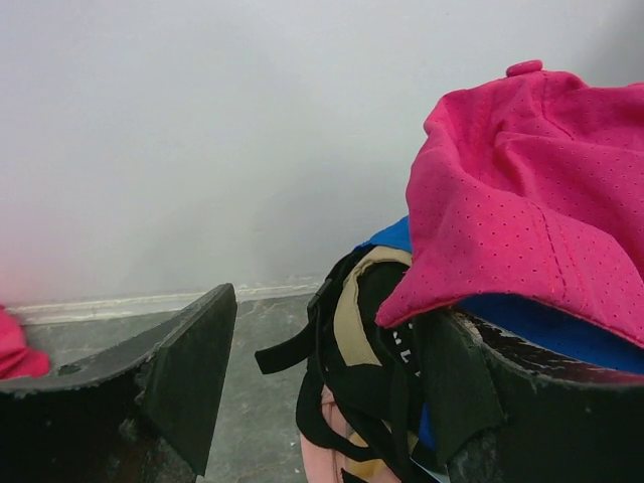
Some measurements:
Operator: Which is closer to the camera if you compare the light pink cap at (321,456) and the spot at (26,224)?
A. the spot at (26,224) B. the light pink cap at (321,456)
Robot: B.
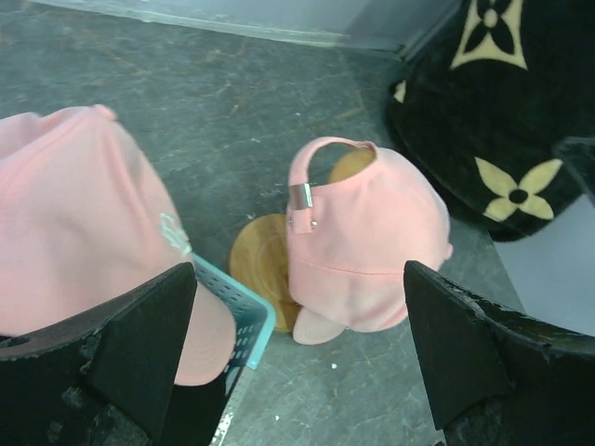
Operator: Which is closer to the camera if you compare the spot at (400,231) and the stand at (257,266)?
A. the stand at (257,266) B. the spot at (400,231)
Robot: B.
